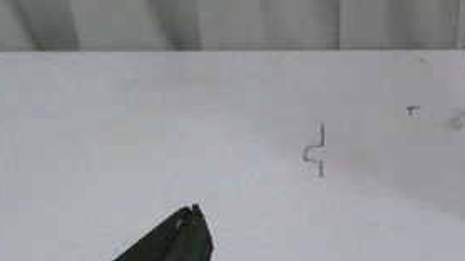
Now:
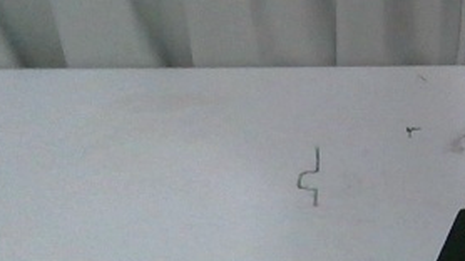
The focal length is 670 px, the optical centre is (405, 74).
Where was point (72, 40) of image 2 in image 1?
[86, 25]
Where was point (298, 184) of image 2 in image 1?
[304, 157]
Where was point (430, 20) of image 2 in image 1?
[430, 5]
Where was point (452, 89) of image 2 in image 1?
[451, 71]
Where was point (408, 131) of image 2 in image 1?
[409, 109]
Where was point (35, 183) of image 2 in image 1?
[54, 156]
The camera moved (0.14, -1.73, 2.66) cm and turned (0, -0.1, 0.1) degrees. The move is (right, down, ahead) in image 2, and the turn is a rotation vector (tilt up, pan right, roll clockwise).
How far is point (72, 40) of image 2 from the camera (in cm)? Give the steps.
Same point in image 1: (86, 25)
Lens distortion: small
With the camera's turn undone = (86, 25) rotated by (0, 0.1, -0.1) degrees = (87, 26)
Disparity in x = 87 − 72 = 15 px
Pixels from centre = 87 − 405 = -318 px
Depth = (focal length × move right − pixels from centre × move ahead) / disparity = (670 × 0.14 − (-318) × 2.66) / 15 = (93.8 − (-845.88)) / 15 = 939.68 / 15 = 62.6 cm
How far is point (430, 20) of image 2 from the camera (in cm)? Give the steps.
Same point in image 1: (430, 5)
Lens distortion: small
With the camera's turn undone = (430, 5) rotated by (0, 0.1, -0.1) degrees = (431, 5)
Disparity in y = 5 − 20 = -15 px
Pixels from centre = 5 − 74 = -69 px
Depth = (focal length × move down − pixels from centre × move ahead) / disparity = (670 × (-1.73) − (-69) × 2.66) / (-15) = (-1159.1 − (-183.54)) / (-15) = -975.56 / (-15) = 65.0 cm
